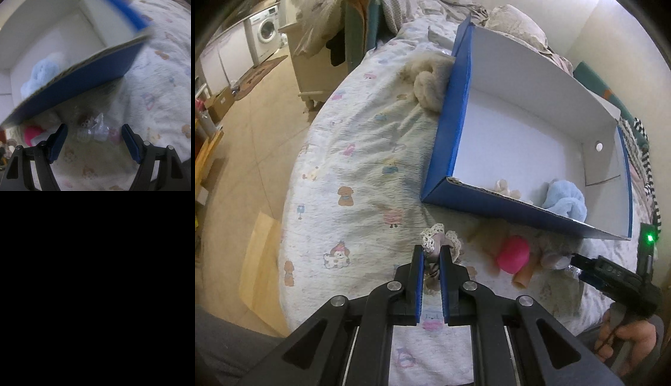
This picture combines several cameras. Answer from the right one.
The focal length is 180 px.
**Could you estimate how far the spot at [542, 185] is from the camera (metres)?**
approximately 0.260 m

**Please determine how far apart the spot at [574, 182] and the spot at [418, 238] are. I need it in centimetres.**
approximately 32.0 cm

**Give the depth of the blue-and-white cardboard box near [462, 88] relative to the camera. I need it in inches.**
approximately 5.3 in

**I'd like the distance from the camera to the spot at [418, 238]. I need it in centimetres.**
approximately 19.8 cm

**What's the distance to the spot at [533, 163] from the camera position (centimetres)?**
approximately 26.3 cm

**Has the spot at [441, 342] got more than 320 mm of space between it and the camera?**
nope

